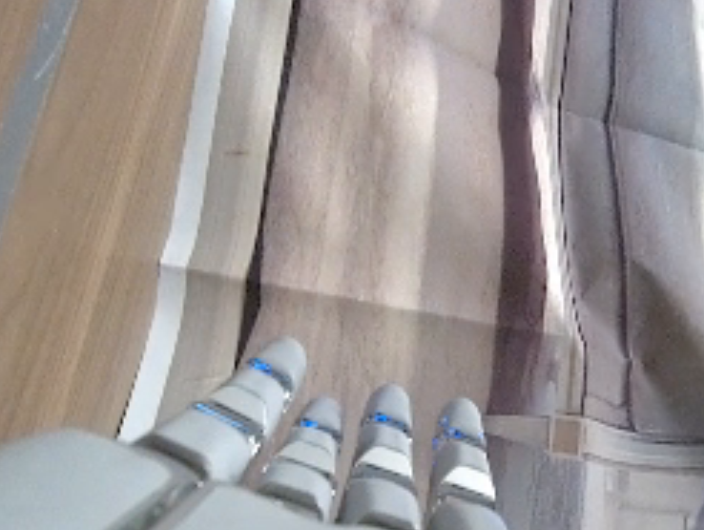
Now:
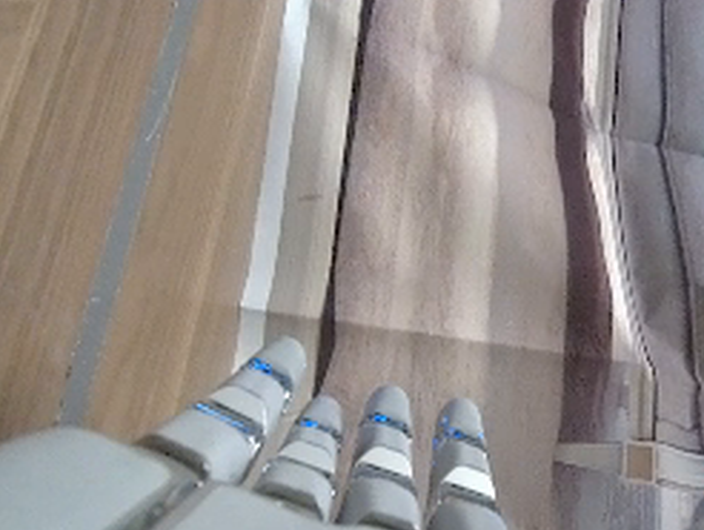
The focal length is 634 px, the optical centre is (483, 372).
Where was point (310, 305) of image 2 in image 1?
[235, 264]
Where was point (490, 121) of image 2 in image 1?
[431, 85]
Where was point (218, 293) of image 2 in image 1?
[132, 247]
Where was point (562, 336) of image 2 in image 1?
[495, 307]
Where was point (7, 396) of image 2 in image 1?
out of view
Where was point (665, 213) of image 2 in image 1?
[607, 190]
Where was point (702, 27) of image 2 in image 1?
[654, 4]
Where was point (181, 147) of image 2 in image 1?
[82, 88]
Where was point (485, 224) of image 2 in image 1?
[420, 191]
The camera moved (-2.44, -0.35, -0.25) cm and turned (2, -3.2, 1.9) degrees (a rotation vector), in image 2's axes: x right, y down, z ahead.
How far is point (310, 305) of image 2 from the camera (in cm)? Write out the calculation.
Match in image 1: (235, 264)
Lens distortion: small, but non-square pixels can throw off triangulation
Depth ≈ 43.5 cm
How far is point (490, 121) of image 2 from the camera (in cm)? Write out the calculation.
Match in image 1: (431, 85)
Lens distortion: small, but non-square pixels can throw off triangulation
Depth ≈ 49.8 cm
